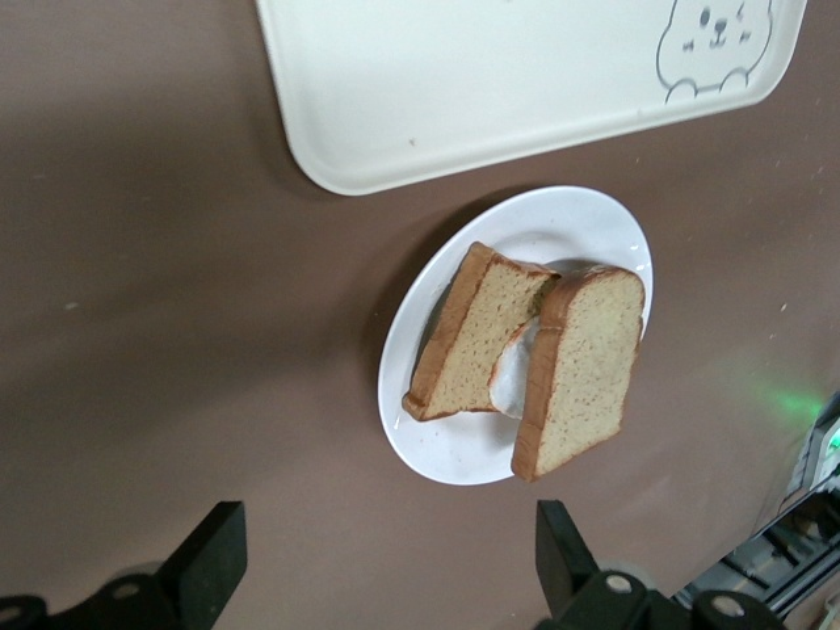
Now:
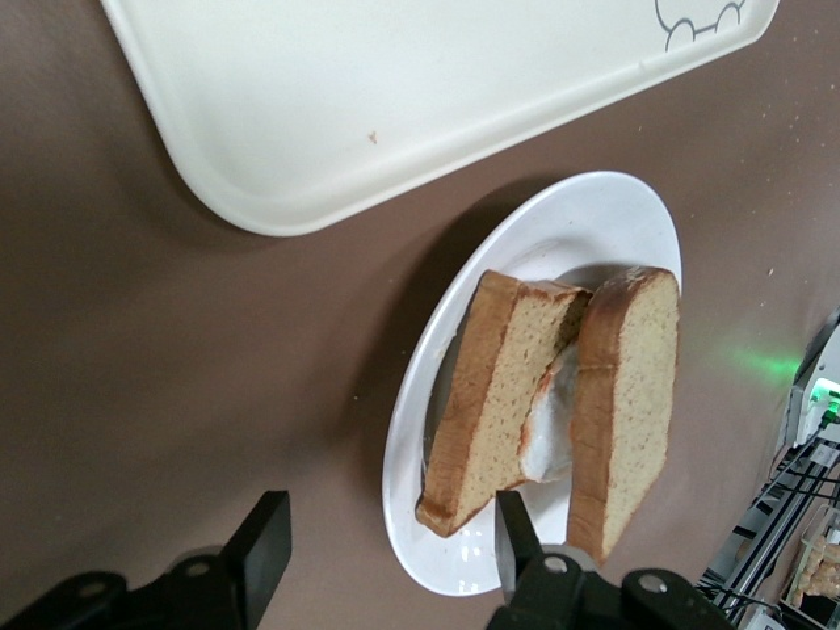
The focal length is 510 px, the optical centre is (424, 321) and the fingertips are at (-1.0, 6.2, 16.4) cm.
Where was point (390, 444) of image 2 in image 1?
[388, 342]
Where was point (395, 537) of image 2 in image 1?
[383, 411]
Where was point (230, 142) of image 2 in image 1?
[321, 131]
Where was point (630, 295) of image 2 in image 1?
[585, 281]
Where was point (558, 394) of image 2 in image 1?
[526, 347]
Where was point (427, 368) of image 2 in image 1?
[424, 299]
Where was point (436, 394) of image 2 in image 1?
[431, 322]
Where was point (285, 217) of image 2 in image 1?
[345, 183]
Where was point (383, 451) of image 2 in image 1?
[382, 347]
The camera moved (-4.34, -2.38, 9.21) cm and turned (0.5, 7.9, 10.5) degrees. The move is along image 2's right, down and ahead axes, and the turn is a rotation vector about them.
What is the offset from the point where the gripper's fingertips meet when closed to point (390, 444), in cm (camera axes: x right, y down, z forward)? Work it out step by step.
Match in image 1: (388, 342)
Lens distortion: small
With the camera's turn undone = (388, 342) rotated by (-0.5, -7.9, -10.5) degrees = (322, 360)
Parallax in y = 360 − 444 = -84 px
Pixels from centre = 360 − 321 = 39 px
Depth = (focal length × move down − pixels from centre × move ahead) / parallax = (510 × (-2.38) − 39 × 9.21) / (-84) = (-1213.8 − 359.19) / (-84) = -1572.99 / (-84) = 18.7 cm
Right of the camera = (x − centre x) × depth / focal length = (390 − 424) × 18.7 / 510 = -1.2 cm
Down from the camera = (y − centre y) × depth / focal length = (444 − 321) × 18.7 / 510 = 4.5 cm
Offset = (right, down, depth) − fingertips = (-1.2, 4.5, 18.7) − (-1.0, 6.2, 16.4) = (-0.2, -1.7, 2.3) cm
Between the fingers? no
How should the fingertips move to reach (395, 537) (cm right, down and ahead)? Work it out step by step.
Match in image 1: (383, 411)
Lens distortion: small
With the camera's turn undone = (383, 411) rotated by (-0.5, -7.9, -10.5) degrees = (329, 430)
Parallax in y = 430 − 537 = -107 px
Pixels from centre = 430 − 321 = 109 px
Depth = (focal length × move down − pixels from centre × move ahead) / parallax = (510 × (-2.38) − 109 × 9.21) / (-107) = (-1213.8 − 1003.89) / (-107) = -2217.69 / (-107) = 20.7 cm
Right of the camera = (x − centre x) × depth / focal length = (395 − 424) × 20.7 / 510 = -1.2 cm
Down from the camera = (y − centre y) × depth / focal length = (537 − 321) × 20.7 / 510 = 8.8 cm
Offset = (right, down, depth) − fingertips = (-1.2, 8.8, 20.7) − (-1.0, 6.2, 16.4) = (-0.2, 2.6, 4.3) cm
Between the fingers? no
